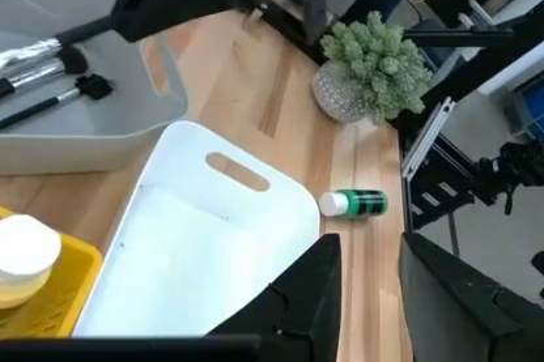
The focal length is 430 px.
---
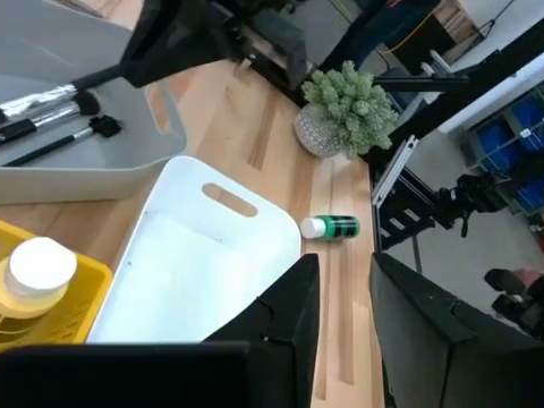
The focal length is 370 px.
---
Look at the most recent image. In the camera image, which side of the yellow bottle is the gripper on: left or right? right
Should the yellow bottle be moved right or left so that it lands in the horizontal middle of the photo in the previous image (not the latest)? right
